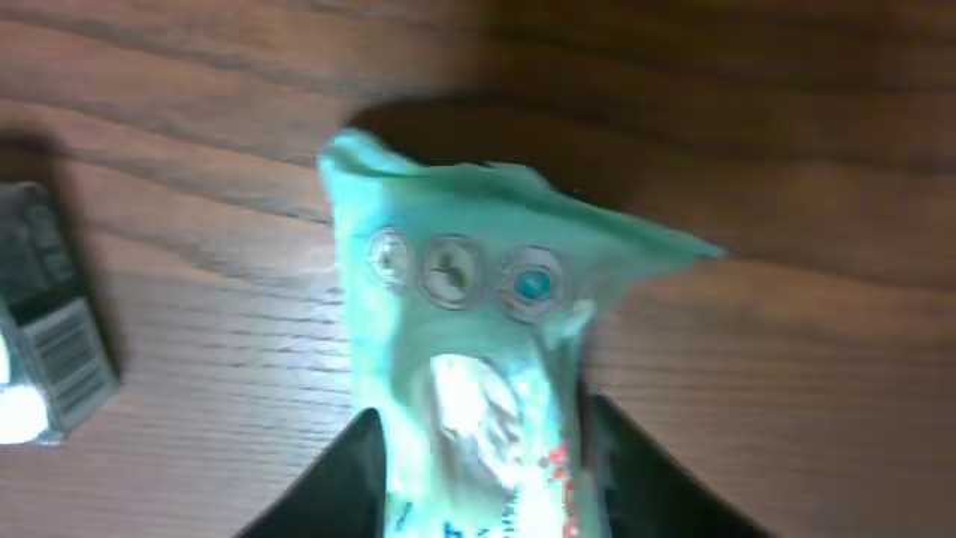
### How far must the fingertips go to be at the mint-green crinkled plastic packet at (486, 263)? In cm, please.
roughly 3.6 centimeters

